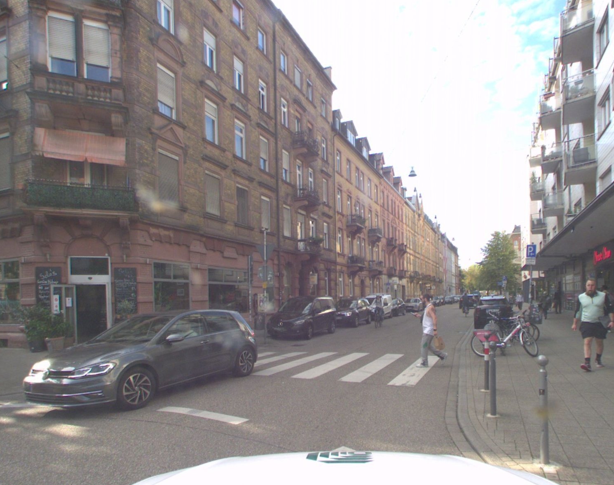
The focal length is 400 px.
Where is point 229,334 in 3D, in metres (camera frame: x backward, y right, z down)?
(-7.83, -1.51, 1.80)

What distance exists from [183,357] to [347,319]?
51.9ft

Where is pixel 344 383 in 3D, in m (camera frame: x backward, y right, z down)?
(-7.13, 0.71, 2.57)

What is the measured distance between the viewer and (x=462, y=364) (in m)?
8.83

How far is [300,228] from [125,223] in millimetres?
14544

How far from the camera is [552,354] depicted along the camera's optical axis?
9345 mm

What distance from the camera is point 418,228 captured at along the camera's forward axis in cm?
7020

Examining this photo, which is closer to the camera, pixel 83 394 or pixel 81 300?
pixel 83 394

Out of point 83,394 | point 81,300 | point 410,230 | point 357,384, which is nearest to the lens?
point 83,394

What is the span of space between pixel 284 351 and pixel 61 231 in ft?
28.4

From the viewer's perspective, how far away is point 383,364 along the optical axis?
9.11 metres

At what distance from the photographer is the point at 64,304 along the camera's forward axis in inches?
547

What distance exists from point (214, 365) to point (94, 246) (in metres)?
9.60

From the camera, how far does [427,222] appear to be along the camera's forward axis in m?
78.1

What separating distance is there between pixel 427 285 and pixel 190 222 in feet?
209

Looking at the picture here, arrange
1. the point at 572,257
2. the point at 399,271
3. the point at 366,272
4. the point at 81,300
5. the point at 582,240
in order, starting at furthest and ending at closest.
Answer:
the point at 399,271 > the point at 366,272 > the point at 572,257 > the point at 81,300 > the point at 582,240

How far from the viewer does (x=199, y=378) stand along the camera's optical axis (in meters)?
6.87

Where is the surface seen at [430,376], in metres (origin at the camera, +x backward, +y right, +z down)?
(-7.62, 2.50, 2.64)

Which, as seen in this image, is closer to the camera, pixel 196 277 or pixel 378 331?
pixel 196 277

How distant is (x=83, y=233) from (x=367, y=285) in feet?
97.3

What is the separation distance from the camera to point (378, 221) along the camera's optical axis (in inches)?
1805

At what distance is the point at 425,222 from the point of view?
76443 mm

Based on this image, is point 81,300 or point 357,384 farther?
point 81,300
